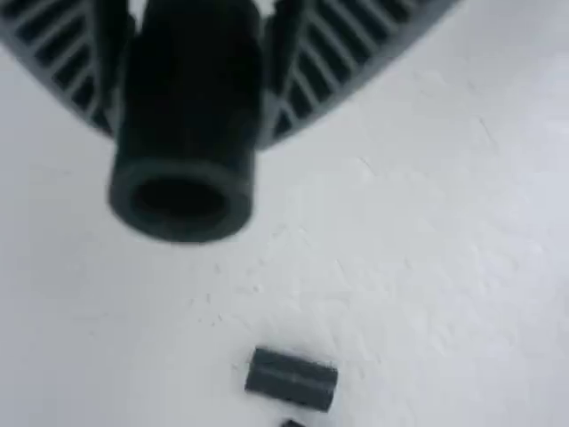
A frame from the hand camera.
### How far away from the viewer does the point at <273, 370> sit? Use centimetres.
26.3cm

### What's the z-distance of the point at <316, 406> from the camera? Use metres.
0.256m

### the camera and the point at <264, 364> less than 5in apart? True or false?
False

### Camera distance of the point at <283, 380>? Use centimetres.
26.1cm

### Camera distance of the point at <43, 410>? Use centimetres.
26.4cm

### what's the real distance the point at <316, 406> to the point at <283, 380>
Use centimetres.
2.5cm

